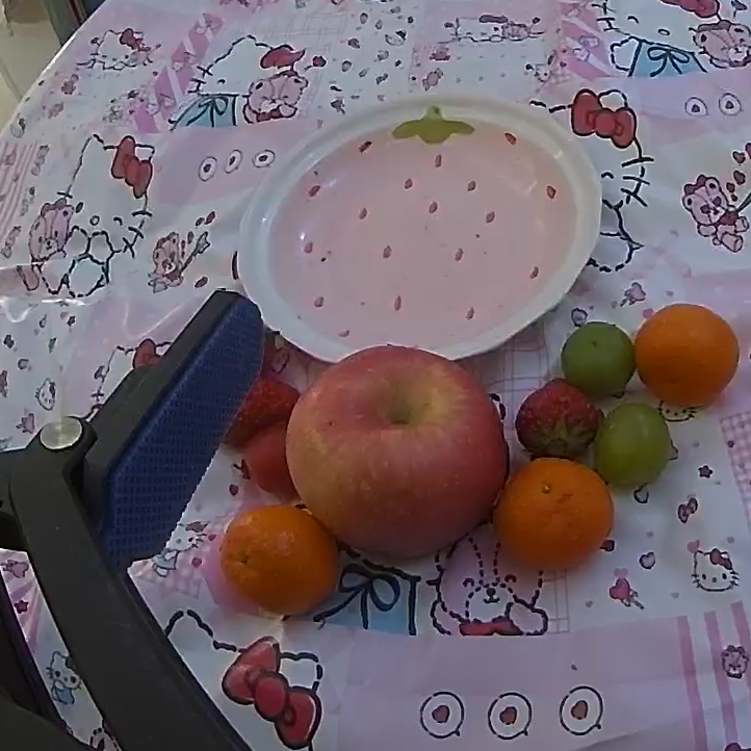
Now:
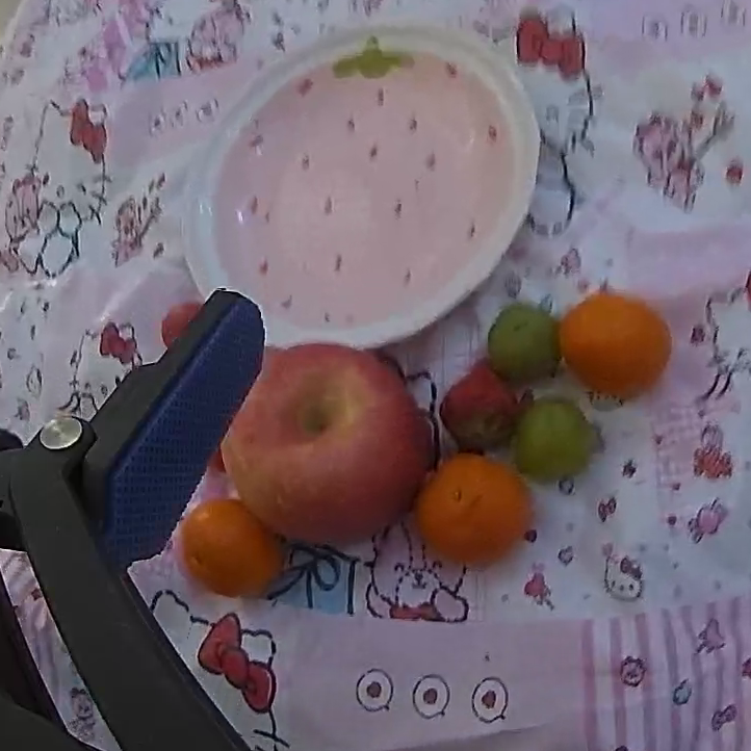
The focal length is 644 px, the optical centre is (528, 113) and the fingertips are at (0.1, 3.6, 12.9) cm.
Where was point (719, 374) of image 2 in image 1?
out of view
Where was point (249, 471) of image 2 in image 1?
[328, 459]
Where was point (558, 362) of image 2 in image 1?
[629, 378]
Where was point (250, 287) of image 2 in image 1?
[306, 317]
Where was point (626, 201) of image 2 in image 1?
[680, 247]
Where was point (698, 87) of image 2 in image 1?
[738, 153]
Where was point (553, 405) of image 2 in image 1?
[634, 409]
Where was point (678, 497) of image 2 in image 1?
out of view
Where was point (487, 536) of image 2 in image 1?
[576, 534]
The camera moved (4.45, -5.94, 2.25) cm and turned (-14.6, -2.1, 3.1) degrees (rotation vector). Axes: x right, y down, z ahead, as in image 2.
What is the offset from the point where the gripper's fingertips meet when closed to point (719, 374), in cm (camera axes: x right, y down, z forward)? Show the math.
In image 1: out of view, so can't triangulate
Depth by eye ≈ 23.2 cm
Right of the camera ≈ 7.6 cm
Down from the camera ≈ 10.4 cm
From the fingertips = (right, down, depth) − fingertips = (7.6, 10.4, 23.2) − (0.1, 3.6, 12.9) = (7.5, 6.8, 10.3) cm
Between the fingers? no
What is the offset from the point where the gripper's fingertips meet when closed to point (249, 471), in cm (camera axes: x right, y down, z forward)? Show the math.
In image 1: (328, 459)
Lens distortion: too large to triangulate
Depth by eye ≈ 18.6 cm
Right of the camera ≈ -9.9 cm
Down from the camera ≈ 12.7 cm
From the fingertips = (right, down, depth) − fingertips = (-9.9, 12.7, 18.6) − (0.1, 3.6, 12.9) = (-10.0, 9.1, 5.7) cm
Between the fingers? no
